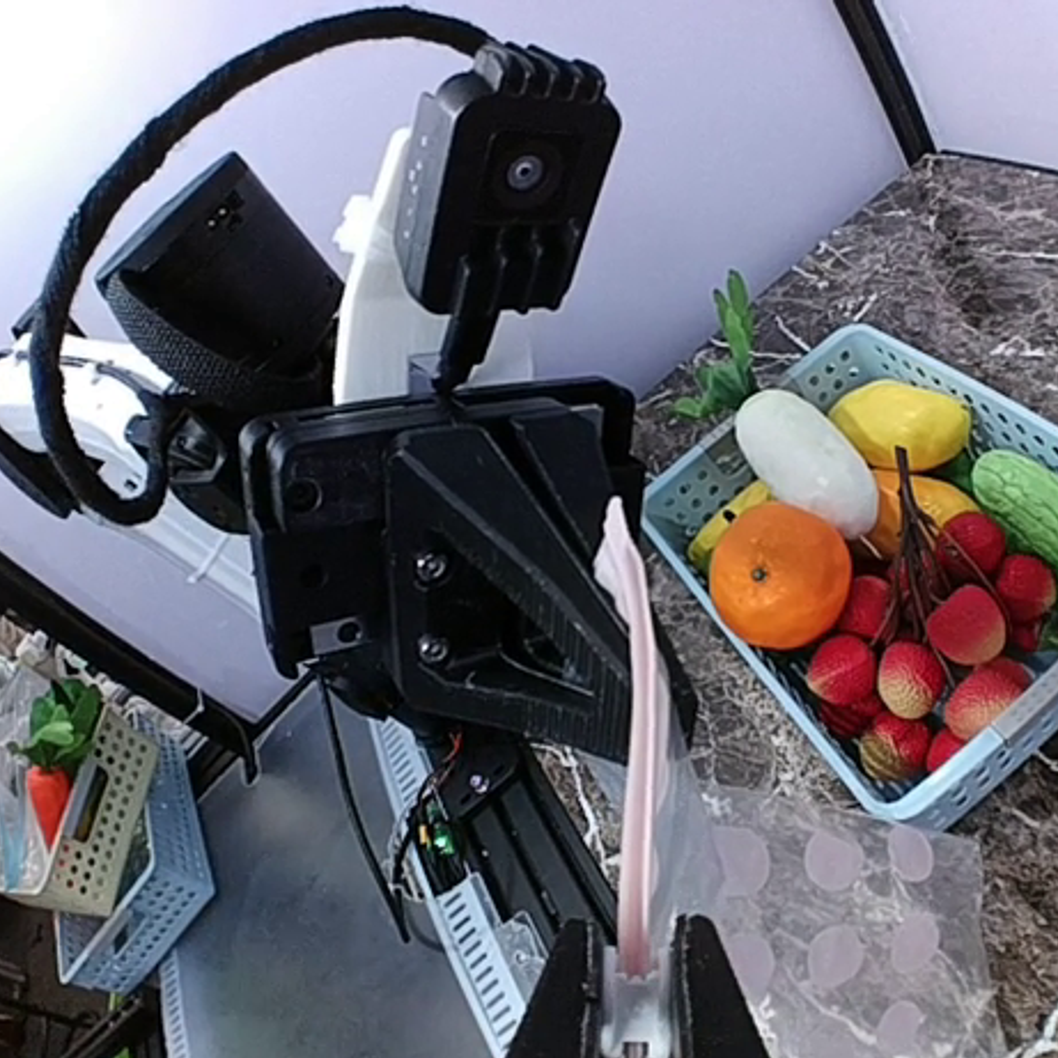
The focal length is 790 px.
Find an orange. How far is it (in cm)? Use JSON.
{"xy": [781, 563], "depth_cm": 37.3}
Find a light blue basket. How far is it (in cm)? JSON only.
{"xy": [102, 953], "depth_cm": 57.5}
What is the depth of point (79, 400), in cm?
29.9
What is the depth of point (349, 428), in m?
0.156
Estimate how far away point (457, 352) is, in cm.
16.9
